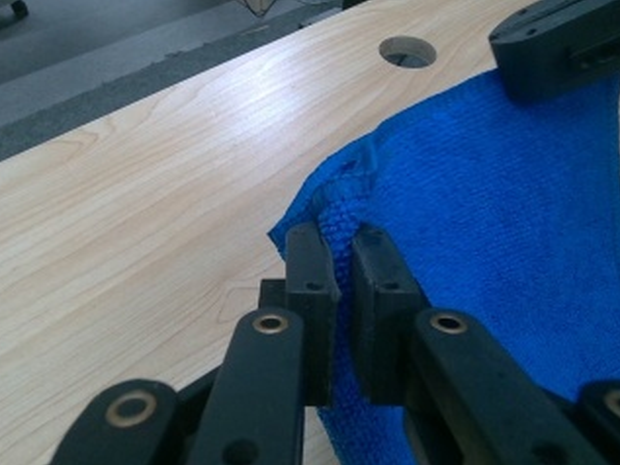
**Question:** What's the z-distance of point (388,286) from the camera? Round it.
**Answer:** 8 cm.

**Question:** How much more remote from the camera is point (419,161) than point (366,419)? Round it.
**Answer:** 4 cm.

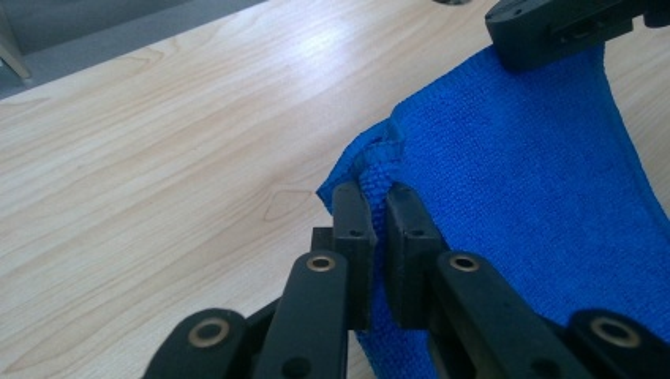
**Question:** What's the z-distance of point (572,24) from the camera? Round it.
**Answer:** 12 cm.

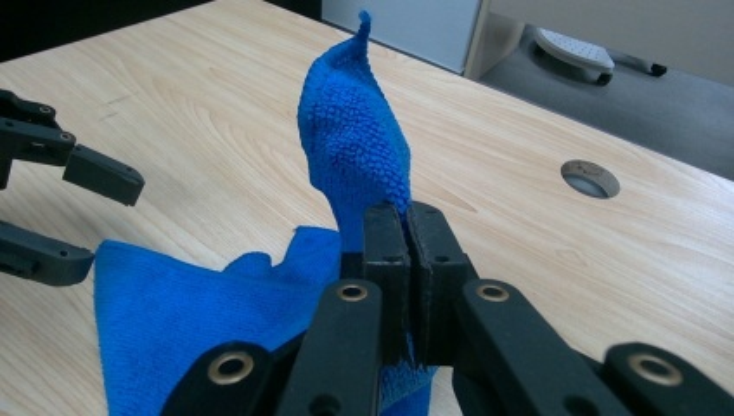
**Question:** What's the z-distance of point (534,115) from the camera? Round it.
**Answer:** 39 cm.

